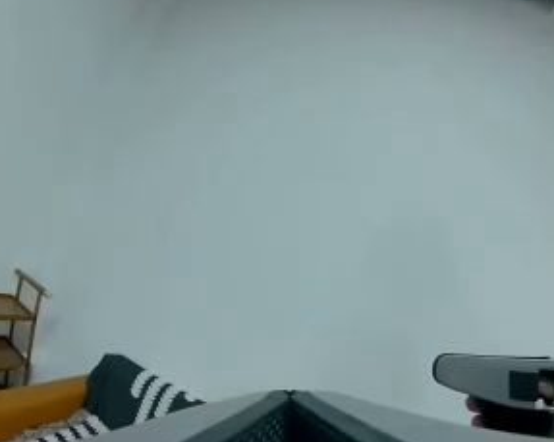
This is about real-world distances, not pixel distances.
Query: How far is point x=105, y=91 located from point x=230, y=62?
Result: About 2.6ft apart.
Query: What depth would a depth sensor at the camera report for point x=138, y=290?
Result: About 3.6ft.
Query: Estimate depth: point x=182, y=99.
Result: Estimated at 4.3ft.
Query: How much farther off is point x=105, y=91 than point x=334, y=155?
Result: It's 1.5ft farther away.
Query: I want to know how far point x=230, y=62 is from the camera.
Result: About 4.2ft.
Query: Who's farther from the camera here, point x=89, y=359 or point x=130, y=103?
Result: That would be point x=130, y=103.
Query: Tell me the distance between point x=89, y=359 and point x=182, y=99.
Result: It comes to 4.1ft.
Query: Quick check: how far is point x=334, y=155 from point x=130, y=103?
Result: Close to 3.6ft.
